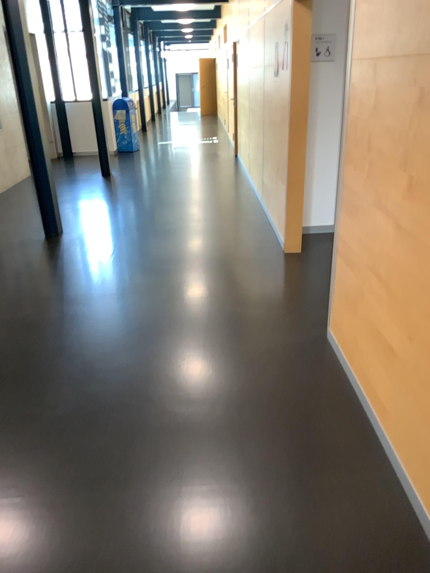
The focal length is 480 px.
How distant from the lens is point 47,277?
394 centimetres

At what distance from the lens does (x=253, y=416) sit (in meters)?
2.30

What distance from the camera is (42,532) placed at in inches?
68.7

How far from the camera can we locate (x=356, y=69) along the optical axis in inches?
85.2

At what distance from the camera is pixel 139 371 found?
268 centimetres

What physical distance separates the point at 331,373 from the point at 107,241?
9.44 feet

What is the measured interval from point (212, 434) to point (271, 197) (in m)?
3.21

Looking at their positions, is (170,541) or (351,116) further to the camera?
(351,116)

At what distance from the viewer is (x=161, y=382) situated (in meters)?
2.58

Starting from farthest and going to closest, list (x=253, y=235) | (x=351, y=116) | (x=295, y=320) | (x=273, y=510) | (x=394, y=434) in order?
(x=253, y=235)
(x=295, y=320)
(x=351, y=116)
(x=394, y=434)
(x=273, y=510)

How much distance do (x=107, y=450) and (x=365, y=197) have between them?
163cm

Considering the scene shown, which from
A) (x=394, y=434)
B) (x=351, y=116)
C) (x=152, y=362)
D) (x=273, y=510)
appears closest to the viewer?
(x=273, y=510)

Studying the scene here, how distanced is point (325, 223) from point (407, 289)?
308 centimetres

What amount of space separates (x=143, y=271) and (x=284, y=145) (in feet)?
5.17

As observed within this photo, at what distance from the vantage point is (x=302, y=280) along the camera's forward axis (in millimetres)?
3785

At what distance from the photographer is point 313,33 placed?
4.12 meters

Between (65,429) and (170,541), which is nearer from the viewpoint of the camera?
(170,541)

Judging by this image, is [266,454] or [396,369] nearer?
[396,369]

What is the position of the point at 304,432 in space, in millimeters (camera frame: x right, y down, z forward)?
(414, 695, 2186)

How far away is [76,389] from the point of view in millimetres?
2541

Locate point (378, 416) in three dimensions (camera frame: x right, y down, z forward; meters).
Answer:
(0.70, 0.58, 2.03)

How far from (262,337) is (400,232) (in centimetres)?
136

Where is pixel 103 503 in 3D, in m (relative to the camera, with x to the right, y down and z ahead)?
(-0.43, 0.87, 1.85)
